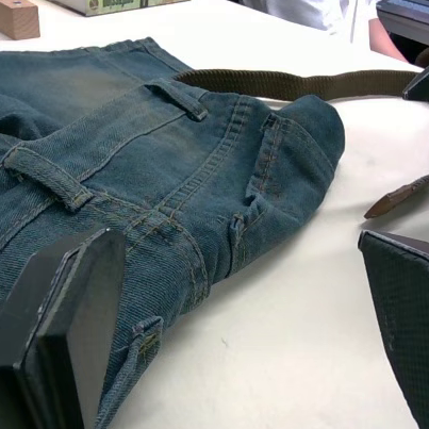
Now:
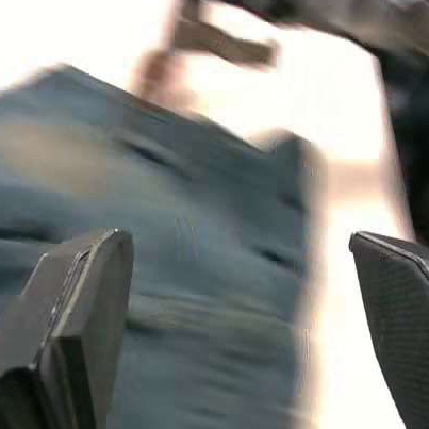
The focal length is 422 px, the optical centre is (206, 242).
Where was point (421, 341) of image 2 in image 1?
on the gripper
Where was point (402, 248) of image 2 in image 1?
on the gripper
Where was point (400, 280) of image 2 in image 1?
on the gripper
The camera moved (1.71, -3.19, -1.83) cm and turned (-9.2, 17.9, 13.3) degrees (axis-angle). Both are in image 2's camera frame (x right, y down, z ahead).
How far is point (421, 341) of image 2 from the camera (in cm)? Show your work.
Same point in image 1: it moves with the camera, so can't triangulate
Depth by eye ≈ 6.9 cm
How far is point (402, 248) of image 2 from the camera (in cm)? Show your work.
Same point in image 1: it moves with the camera, so can't triangulate
Depth by eye ≈ 8.0 cm
